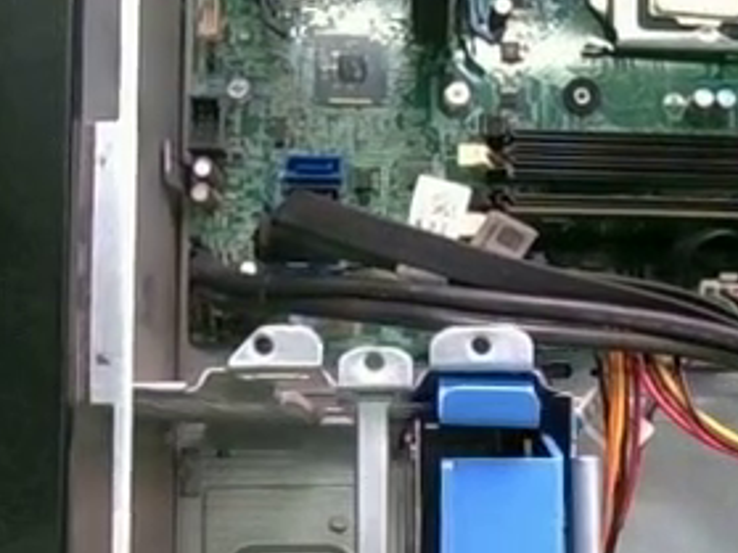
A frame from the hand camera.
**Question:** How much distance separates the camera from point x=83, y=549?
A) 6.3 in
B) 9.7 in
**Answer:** A)

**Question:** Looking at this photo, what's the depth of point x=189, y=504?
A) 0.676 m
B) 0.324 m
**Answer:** B)

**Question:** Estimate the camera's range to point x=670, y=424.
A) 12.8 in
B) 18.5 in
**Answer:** A)

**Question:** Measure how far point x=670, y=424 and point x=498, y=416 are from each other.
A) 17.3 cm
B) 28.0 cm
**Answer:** A)

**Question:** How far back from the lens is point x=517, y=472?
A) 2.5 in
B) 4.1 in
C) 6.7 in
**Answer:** C)

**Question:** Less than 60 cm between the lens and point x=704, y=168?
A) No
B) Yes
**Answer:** B)

